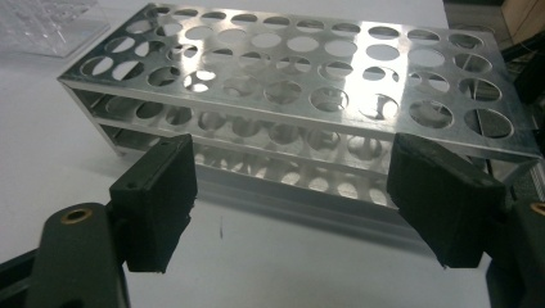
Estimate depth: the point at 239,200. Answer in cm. Its depth is about 19.0 cm.
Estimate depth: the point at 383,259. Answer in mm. That's 163 mm.
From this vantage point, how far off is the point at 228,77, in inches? Somewhere near 6.0 in.
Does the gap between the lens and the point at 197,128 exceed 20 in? No.
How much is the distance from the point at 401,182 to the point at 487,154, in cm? Approximately 5.2 cm.
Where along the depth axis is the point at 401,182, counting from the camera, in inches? 3.6 in, roughly.
